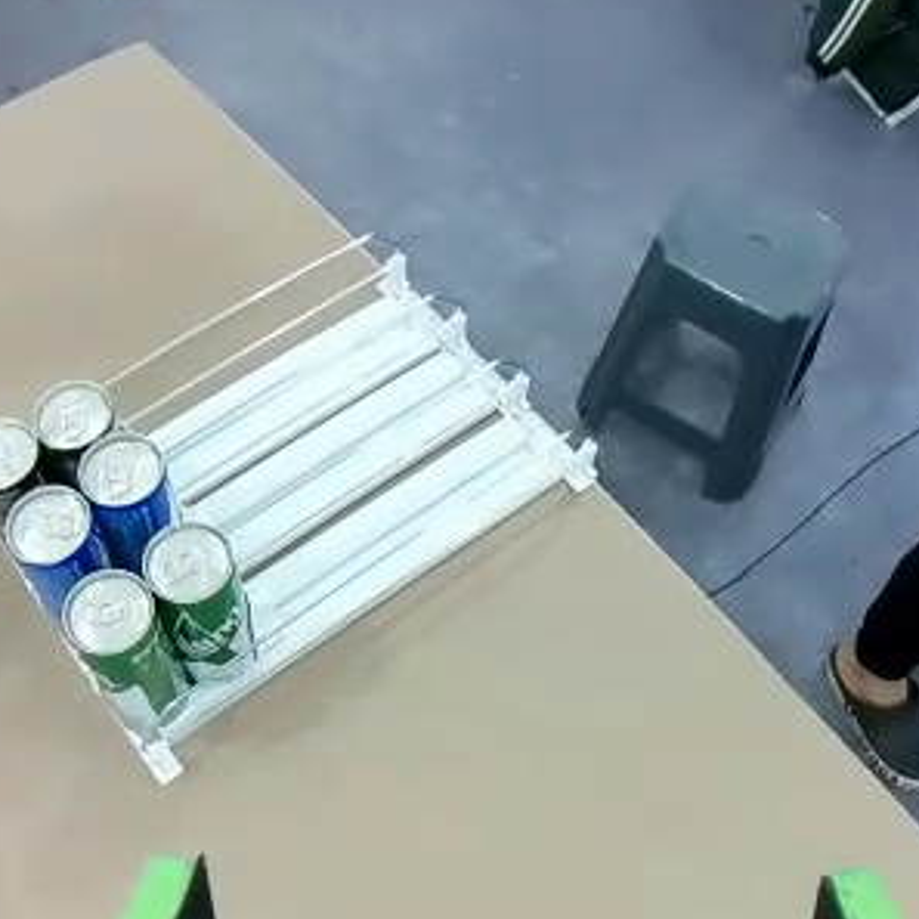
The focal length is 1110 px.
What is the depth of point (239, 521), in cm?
77.1
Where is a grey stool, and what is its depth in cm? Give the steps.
Location: (722, 320)
Endpoints: (630, 289), (805, 375)
Size in pixels = sqrt((805 - 630)**2 + (375 - 289)**2) = 195 px
Real size ~ 29.5 cm
Depth = focal length * real size / size in pixels = 1110 * 29.5 / 195 = 167.9 cm
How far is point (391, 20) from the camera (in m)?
2.342
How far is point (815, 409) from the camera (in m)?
1.968
